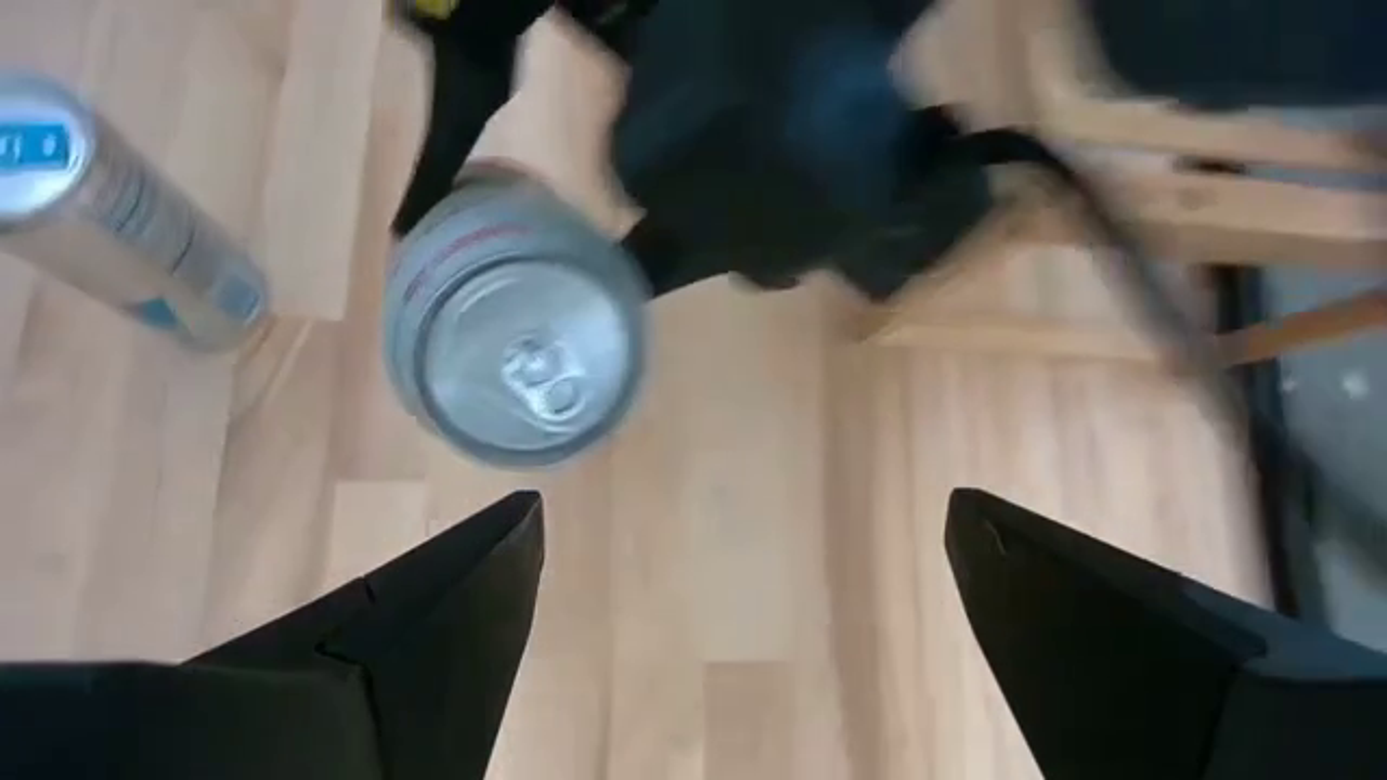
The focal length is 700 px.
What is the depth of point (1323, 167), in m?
0.270
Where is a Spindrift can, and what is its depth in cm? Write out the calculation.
Pixel: (102, 226)
Opposite edges: (64, 278), (152, 170)
Size in pixels = √((152 − 64)² + (278 − 170)²) = 139 px
True size ≈ 4.9 cm
Distance from the camera = focal length × true size ÷ size in pixels = 700 × 4.9 ÷ 139 = 24.7 cm
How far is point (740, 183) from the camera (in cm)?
13.3
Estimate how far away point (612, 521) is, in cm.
35.6
